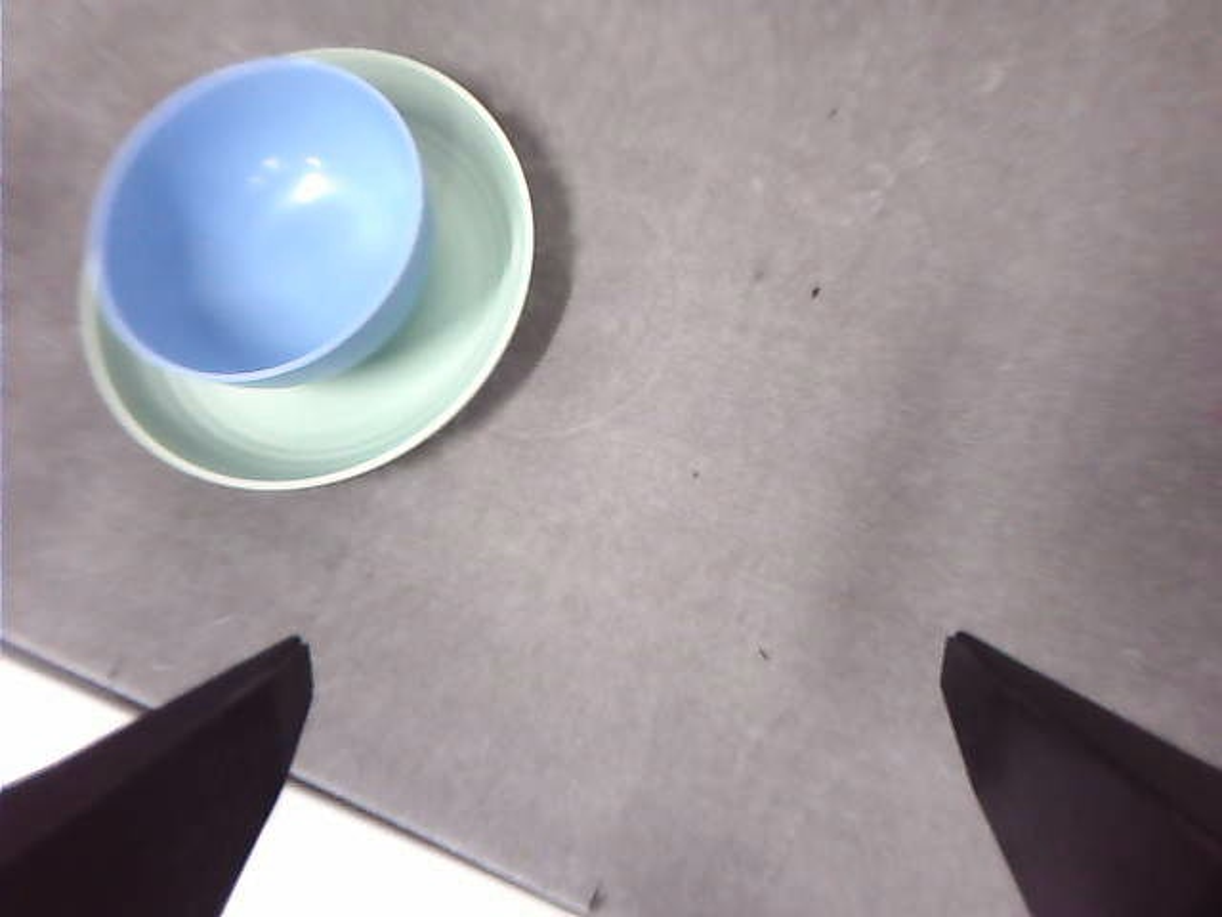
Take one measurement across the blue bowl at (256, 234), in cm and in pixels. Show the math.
Actual size ~ 13.6 cm
Edges: (89, 227), (425, 216)
Apparent size = sqrt((425 - 89)**2 + (227 - 216)**2) = 336 px
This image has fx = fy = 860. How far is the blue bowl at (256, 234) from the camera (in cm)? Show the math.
Distance = focal length * actual size / apparent size = 860 * 13.6 / 336 = 34.8 cm
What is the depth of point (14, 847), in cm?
7.2
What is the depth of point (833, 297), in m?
0.355
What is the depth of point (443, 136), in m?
0.380
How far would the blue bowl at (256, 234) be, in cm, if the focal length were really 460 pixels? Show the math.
Distance = focal length * actual size / apparent size = 460 * 13.6 / 336 = 18.6 cm
